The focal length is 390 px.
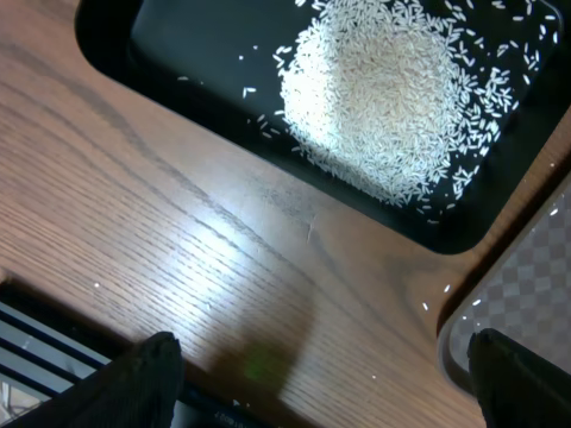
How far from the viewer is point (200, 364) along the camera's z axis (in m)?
0.32

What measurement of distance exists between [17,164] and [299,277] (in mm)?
214

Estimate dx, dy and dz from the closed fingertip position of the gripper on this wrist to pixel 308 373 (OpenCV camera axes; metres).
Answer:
(0.011, 0.097, 0.220)

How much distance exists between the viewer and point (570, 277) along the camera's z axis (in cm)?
27.7

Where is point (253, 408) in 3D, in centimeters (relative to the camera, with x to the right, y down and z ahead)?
(-2.6, 16.2, 32.5)

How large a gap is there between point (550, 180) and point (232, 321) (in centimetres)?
26.2

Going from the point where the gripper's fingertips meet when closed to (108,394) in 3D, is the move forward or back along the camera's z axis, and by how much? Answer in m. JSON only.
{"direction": "back", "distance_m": 0.024}

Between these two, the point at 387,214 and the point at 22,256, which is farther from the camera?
the point at 22,256

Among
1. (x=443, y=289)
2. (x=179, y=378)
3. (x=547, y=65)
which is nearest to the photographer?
(x=179, y=378)

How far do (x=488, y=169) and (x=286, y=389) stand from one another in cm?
23.4

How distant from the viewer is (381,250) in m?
0.29

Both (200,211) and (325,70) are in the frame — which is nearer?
(325,70)

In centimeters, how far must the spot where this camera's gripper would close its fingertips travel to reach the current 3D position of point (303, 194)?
19.1

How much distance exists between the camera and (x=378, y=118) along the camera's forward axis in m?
0.25

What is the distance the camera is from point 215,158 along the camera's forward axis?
277 mm

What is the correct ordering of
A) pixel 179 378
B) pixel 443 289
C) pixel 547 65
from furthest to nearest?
pixel 443 289 → pixel 547 65 → pixel 179 378

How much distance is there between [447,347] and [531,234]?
0.359 ft

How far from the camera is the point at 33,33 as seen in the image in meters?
0.27

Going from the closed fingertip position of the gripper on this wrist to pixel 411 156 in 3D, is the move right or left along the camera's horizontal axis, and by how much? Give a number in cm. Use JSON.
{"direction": "right", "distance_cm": 8.0}

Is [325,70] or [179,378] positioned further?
[325,70]

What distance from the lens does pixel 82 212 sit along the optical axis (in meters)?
0.29

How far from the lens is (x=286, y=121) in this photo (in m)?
0.26

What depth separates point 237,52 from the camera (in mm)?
256

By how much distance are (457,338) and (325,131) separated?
193mm

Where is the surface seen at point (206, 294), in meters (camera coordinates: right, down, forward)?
(-0.060, 0.061, 0.303)

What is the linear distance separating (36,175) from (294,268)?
0.19 metres

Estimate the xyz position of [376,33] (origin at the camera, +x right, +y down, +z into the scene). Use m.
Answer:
(0.059, -0.117, 0.246)
